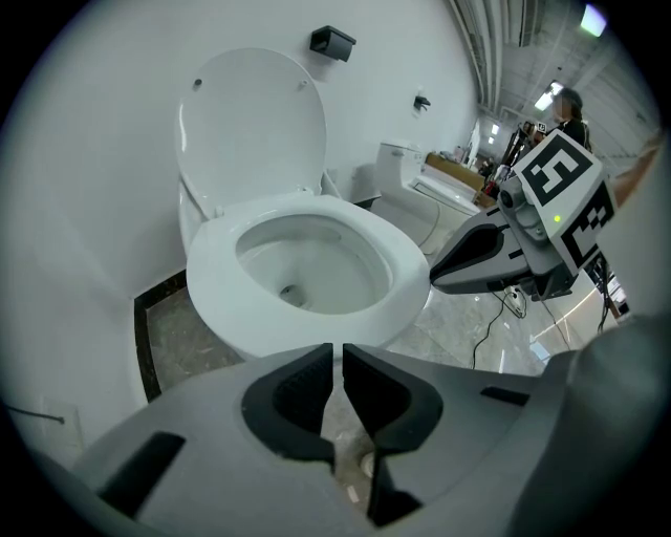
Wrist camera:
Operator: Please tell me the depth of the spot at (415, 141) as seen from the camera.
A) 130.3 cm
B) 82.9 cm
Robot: A)
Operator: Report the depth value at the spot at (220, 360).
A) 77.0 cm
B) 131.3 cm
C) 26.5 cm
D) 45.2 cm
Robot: D)
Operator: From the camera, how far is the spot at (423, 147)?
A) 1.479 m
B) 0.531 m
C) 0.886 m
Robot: A)
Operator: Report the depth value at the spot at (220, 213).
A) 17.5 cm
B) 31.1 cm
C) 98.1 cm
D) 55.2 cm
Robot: B)
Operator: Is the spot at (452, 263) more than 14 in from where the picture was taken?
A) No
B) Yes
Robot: A)
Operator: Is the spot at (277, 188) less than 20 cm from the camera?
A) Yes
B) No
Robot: B)
